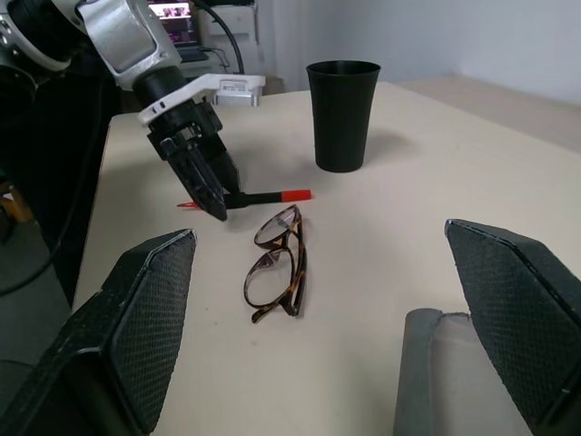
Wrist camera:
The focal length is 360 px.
Query: i need the depth for the surface at (213, 130)
A. 19.5 centimetres B. 11.6 centimetres C. 32.8 centimetres D. 55.3 centimetres
Result: C
Query: Compute the depth of the surface at (275, 203) in camera coordinates.
A. 17.3 centimetres B. 38.5 centimetres C. 25.8 centimetres D. 57.5 centimetres
Result: B
Query: The surface at (509, 346) vs the surface at (369, 381): is the first one farther from the camera?
A. No B. Yes
Result: A
Query: Next, the distance between the surface at (550, 367) and the surface at (369, 381).
A. 41.4 centimetres B. 65.6 centimetres C. 16.5 centimetres D. 26.2 centimetres
Result: C
Query: Please report the distance between the lens and the surface at (333, 344).
A. 41.6 centimetres B. 23.5 centimetres
Result: B
Query: Give the 3D distance separating the surface at (333, 344) and the surface at (509, 346).
A. 34.1 centimetres B. 17.1 centimetres
Result: B
Query: I need to know which of the surface at (550, 367) and the surface at (463, 223) is farther from the camera.
A. the surface at (463, 223) B. the surface at (550, 367)
Result: A
